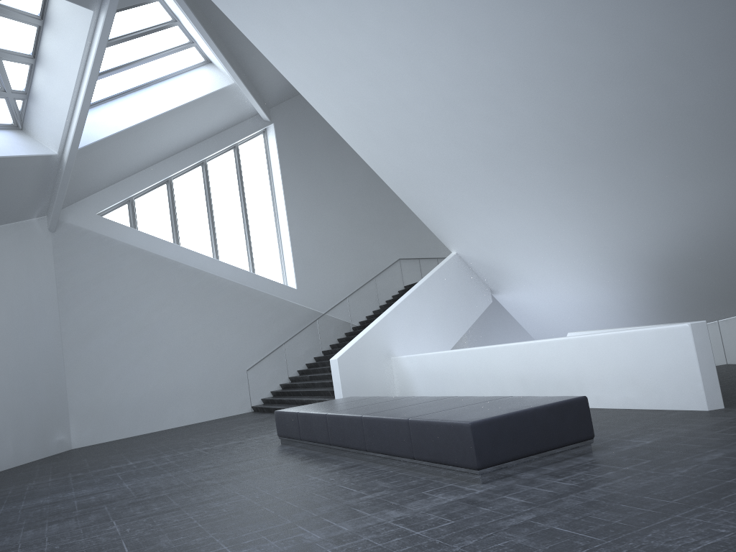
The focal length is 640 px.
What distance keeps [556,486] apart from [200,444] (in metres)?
8.90

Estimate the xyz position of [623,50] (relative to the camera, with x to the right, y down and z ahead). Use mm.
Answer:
(3196, -2818, 7972)

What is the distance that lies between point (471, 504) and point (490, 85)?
710 centimetres

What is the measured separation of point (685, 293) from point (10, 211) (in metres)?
14.8

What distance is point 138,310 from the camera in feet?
58.2

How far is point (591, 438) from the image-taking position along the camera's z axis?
6473 millimetres

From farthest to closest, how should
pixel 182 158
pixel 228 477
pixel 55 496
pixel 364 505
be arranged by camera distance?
pixel 182 158 > pixel 55 496 > pixel 228 477 > pixel 364 505

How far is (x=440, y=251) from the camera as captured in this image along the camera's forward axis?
88.4 feet

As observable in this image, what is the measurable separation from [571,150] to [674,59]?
2.97 meters

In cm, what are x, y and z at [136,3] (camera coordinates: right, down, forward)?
(-495, -584, 1365)

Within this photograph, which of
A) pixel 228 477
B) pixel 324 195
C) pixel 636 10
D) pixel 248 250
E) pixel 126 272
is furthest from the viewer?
pixel 324 195

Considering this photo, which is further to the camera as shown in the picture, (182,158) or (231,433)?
(182,158)

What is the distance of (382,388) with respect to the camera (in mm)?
14583

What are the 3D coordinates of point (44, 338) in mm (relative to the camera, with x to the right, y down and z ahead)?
(-7889, 1536, 15563)

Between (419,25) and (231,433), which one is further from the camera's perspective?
(231,433)

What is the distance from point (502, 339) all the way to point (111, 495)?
61.8 feet

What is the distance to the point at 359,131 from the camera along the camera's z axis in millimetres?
14656

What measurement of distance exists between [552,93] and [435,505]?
6.61 metres

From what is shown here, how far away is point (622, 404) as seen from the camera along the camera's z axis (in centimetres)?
902

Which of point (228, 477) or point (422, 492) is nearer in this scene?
point (422, 492)

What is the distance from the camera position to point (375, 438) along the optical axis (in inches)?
299

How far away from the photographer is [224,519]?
5997 mm

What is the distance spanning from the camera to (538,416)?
6.22 metres
